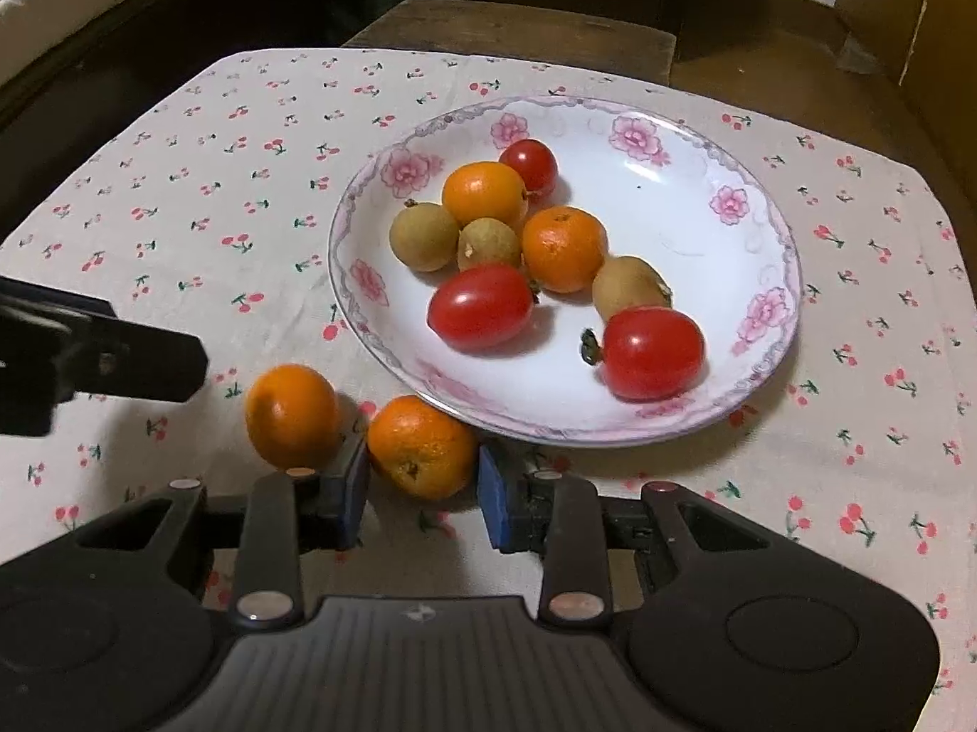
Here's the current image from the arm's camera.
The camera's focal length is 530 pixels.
<question>Reading the photo left to right like a line of English text, do you come to the white floral plate located at <673, 202> before or after the photo's centre?</question>
<answer>After.</answer>
<question>If this image were projected onto a see-through screen, is the white floral plate located at <673, 202> on the left or right for viewers on the projector's side?</question>
<answer>Right.</answer>
